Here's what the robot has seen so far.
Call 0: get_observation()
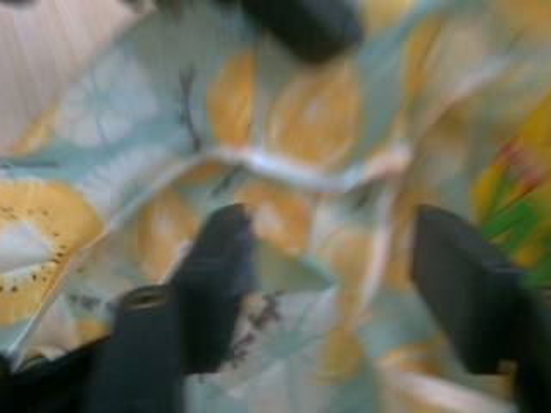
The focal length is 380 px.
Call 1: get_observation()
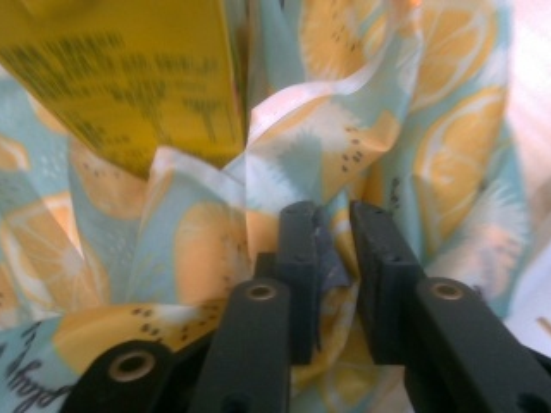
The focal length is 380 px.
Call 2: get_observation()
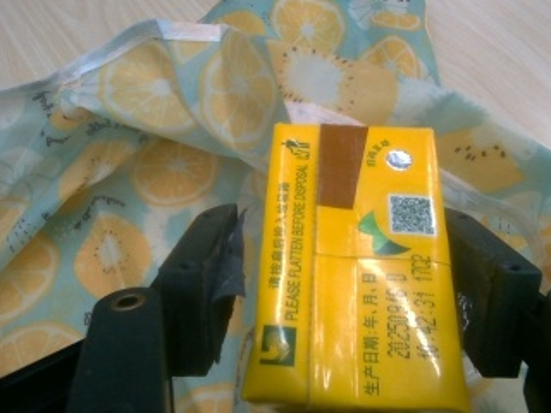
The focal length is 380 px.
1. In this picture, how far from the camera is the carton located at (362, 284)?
0.066 m
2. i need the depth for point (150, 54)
0.174 m
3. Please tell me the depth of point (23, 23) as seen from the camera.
0.295 m
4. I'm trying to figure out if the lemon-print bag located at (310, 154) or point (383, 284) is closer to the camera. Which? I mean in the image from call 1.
point (383, 284)
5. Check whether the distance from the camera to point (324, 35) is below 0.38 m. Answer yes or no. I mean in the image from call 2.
yes
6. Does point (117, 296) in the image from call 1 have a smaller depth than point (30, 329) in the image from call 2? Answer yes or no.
yes
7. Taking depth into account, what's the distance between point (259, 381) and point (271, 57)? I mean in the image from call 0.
0.131 m
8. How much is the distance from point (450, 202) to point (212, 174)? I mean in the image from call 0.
0.108 m
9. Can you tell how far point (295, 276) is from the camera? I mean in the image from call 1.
0.073 m
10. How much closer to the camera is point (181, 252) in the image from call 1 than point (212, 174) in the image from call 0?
0.090 m
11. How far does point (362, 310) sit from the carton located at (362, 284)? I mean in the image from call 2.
0.005 m
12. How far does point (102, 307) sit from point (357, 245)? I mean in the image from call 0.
0.113 m
